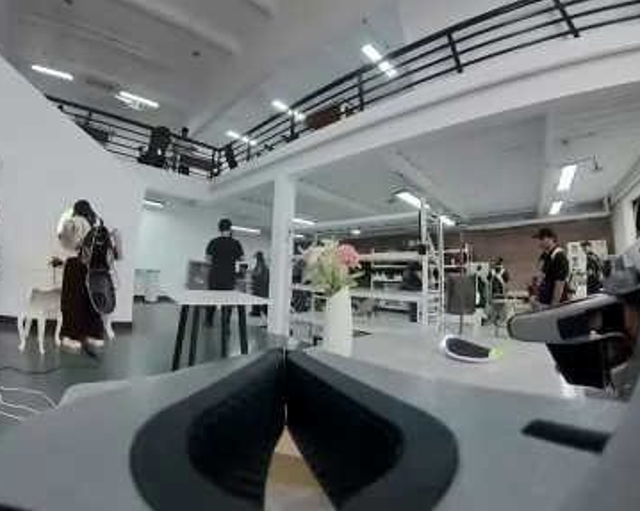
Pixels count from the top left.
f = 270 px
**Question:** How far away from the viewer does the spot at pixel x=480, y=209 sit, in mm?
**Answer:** Roughly 5830 millimeters.

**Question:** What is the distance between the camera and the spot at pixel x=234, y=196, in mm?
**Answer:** Roughly 4905 millimeters from the viewpoint.

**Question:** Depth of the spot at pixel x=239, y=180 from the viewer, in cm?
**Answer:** Maybe 437 centimeters.

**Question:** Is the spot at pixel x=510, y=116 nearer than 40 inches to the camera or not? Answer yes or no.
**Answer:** No

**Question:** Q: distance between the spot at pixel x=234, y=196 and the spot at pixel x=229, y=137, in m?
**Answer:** 4.47 meters or so.

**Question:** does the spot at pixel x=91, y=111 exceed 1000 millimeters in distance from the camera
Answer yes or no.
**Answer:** Yes

